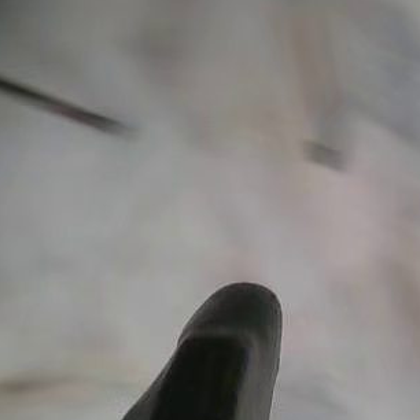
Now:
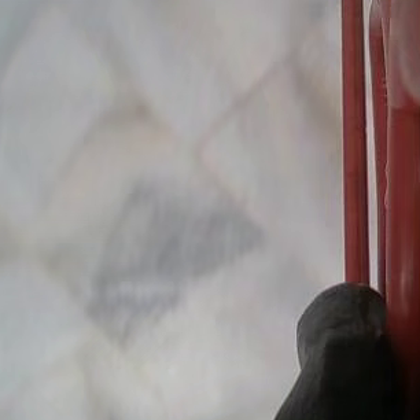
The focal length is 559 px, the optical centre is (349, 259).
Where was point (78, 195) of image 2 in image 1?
hidden
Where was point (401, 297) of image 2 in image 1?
moved
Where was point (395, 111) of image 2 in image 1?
moved
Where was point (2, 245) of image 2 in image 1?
[115, 366]
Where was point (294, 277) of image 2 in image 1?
out of view
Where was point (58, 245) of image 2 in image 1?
hidden
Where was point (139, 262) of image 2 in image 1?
hidden
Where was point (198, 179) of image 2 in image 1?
[295, 346]
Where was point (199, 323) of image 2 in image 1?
out of view
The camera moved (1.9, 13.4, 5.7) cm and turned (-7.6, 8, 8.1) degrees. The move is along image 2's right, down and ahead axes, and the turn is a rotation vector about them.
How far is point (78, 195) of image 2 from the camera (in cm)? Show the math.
In image 1: hidden, so can't triangulate
Estimated depth ≈ 72.6 cm
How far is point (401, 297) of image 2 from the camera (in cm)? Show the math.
In image 1: it moved, so can't triangulate
Estimated depth ≈ 7.5 cm
